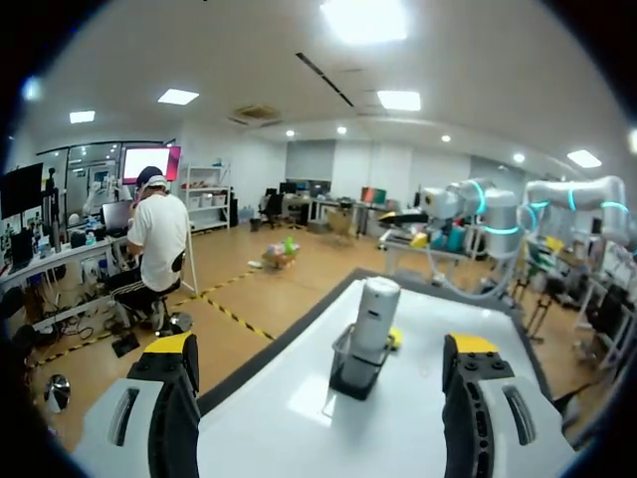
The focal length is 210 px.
How far is pixel (424, 80) away from pixel (418, 393), in m? Tell me briefly. -> approx 2.96 m
I want the depth gap: how far behind pixel (463, 389) is pixel (440, 132), in m? Tell me briefly. -> 3.19 m behind.
Next, the distance between pixel (440, 132) and pixel (490, 263). Give it in m. Tell me briefly. -> About 3.02 m, straight-line.
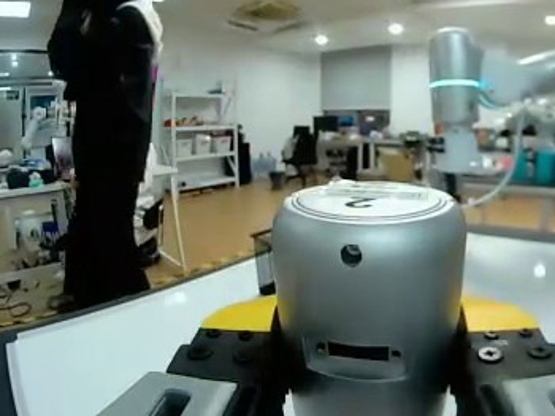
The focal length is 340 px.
How far is pixel (468, 184) away from pixel (284, 108), in m? Tell me briefly. -> approx 4.95 m
I want the depth gap: how far behind pixel (441, 365) is pixel (179, 289), in m? Tell me briefly. -> 0.47 m behind.
Next, the distance between pixel (179, 289) and pixel (482, 346). Give it in m. Tell me briefly. -> About 0.53 m, straight-line.
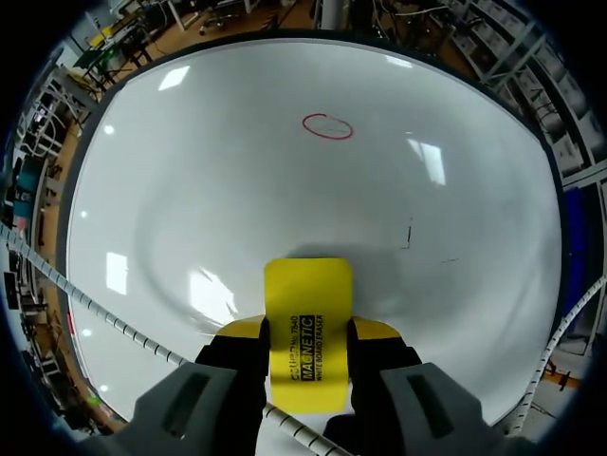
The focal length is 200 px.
How far is pixel (445, 137) away from pixel (317, 78), in m? Tell me briefly. -> approx 0.14 m
Next, the distance between pixel (195, 170) and pixel (380, 209). Give it in m. Tell me briefly. -> About 0.15 m, straight-line.
